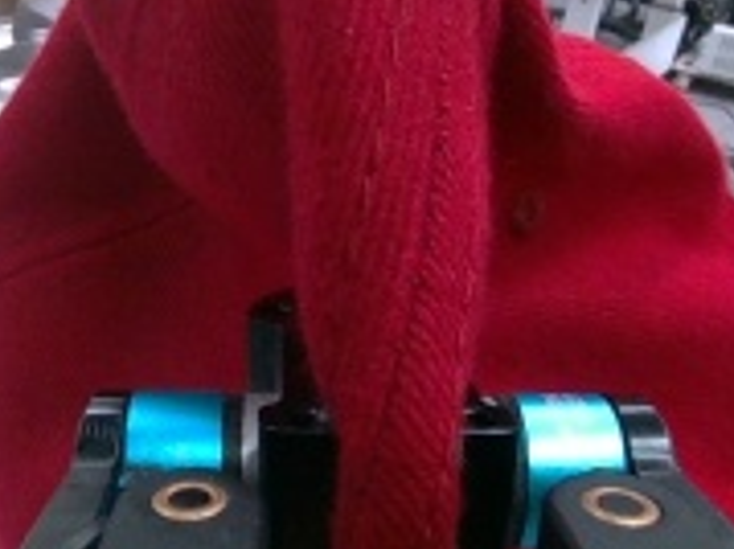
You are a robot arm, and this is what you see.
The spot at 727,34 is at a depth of 3.06 meters.
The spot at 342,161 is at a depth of 0.08 meters.
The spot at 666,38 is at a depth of 2.47 meters.
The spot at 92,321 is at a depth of 0.14 meters.
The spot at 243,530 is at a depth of 0.07 meters.
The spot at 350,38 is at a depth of 0.08 meters.
